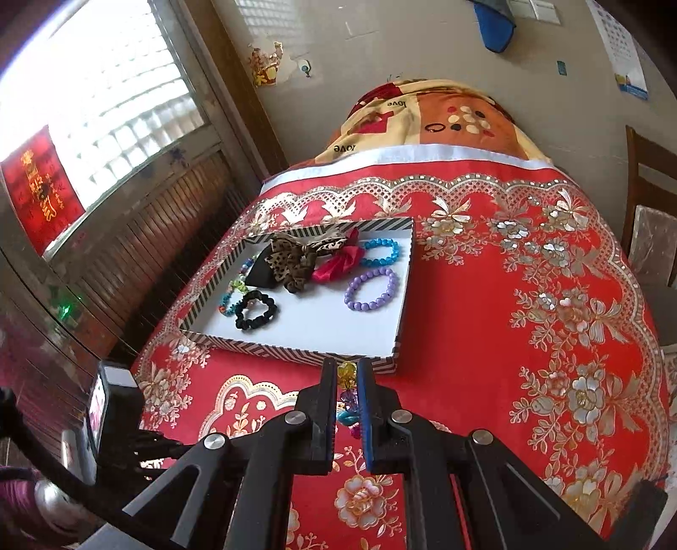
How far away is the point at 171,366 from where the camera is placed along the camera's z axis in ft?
1.186

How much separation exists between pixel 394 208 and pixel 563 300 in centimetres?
32.0

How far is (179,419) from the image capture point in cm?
28.4

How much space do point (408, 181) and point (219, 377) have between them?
1.495 feet

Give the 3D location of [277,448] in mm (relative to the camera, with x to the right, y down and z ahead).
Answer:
(-18, 42, 65)

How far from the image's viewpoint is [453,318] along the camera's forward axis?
0.267 metres

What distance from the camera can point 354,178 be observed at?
49.9cm

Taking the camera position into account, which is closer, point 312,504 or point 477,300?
point 312,504

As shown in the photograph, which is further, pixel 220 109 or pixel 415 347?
pixel 220 109

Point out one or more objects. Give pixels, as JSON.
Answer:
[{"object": "multicoloured bead bracelet", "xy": [348, 373]}]

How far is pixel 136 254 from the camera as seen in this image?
0.496 meters

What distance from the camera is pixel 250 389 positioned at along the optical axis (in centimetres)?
28.7

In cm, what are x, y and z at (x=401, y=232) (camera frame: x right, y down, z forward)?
(9.0, -10.1, 37.5)

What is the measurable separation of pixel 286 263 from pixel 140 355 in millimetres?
370

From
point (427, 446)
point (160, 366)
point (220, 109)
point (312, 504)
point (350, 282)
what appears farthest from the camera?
point (220, 109)

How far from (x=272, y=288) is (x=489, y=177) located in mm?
429

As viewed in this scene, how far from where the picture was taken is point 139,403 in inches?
4.96

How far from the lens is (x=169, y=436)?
0.879 ft
